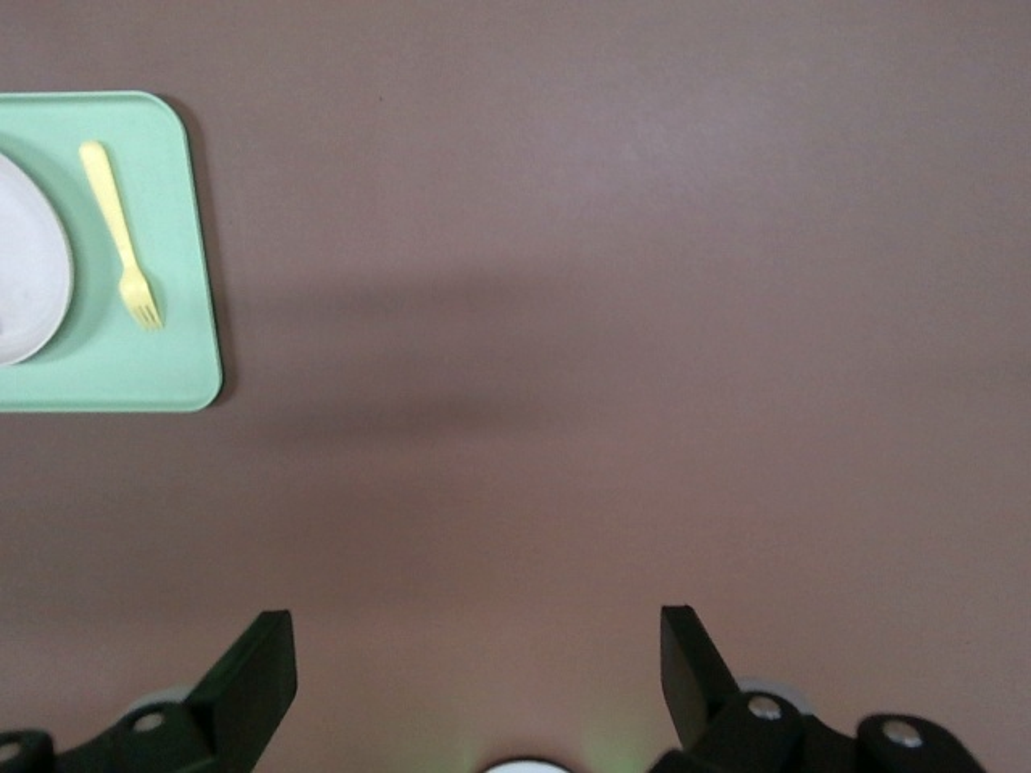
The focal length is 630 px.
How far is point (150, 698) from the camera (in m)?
0.675
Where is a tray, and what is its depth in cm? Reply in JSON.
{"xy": [169, 347], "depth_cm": 55.0}
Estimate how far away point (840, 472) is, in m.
0.552
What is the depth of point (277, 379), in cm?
55.6
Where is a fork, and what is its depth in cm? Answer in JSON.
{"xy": [121, 234], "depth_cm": 52.0}
